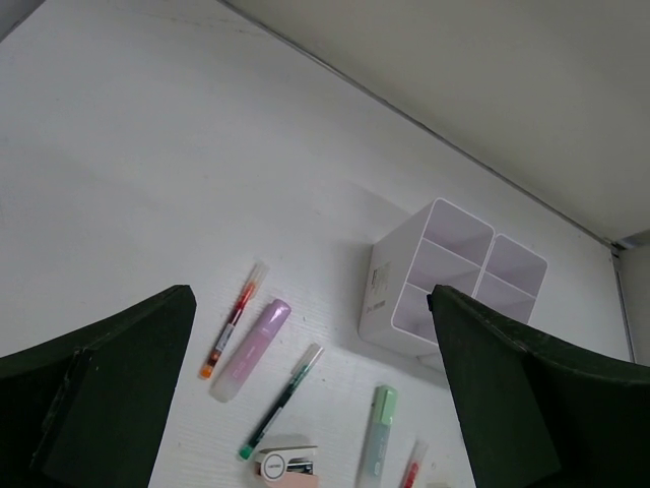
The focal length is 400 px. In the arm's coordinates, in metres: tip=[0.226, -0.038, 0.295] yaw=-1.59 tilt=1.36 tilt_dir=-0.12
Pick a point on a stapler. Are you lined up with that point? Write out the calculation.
Stapler: pixel (287, 467)
Going straight down, the gripper lands at: (186, 383)
Offset right in the picture ≈ 0.102 m
Offset up in the picture ≈ -0.074 m
Picture right, in the arm's axes = (cos(yaw), sin(yaw)) = (cos(-1.59), sin(-1.59)) = (-0.019, -1.000)
Picture up, in the arm's axes = (-sin(yaw), cos(yaw)) = (1.000, -0.019)
Move = offset right × picture right + offset up × picture up = 0.102 × (-0.019, -1.000) + (-0.074) × (1.000, -0.019) = (-0.076, -0.101) m
New position = tip + move = (0.226, -0.038) + (-0.076, -0.101) = (0.150, -0.139) m
Distance to move = √((-0.076)² + (-0.101)²) = 0.126 m
Lined up (within 0.02 m)? 0.126 ≥ 0.02, so no
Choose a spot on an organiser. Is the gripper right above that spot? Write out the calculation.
Organiser: pixel (479, 271)
Going straight down, the gripper lands at: (186, 383)
Offset right in the picture ≈ 0.306 m
Offset up in the picture ≈ 0.133 m
Picture right, in the arm's axes = (cos(yaw), sin(yaw)) = (cos(-1.59), sin(-1.59)) = (-0.019, -1.000)
Picture up, in the arm's axes = (-sin(yaw), cos(yaw)) = (1.000, -0.019)
Move = offset right × picture right + offset up × picture up = 0.306 × (-0.019, -1.000) + 0.133 × (1.000, -0.019) = (0.127, -0.309) m
New position = tip + move = (0.226, -0.038) + (0.127, -0.309) = (0.353, -0.347) m
Distance to move = √(0.127² + (-0.309)²) = 0.334 m
Lined up (within 0.02 m)? 0.334 ≥ 0.02, so no
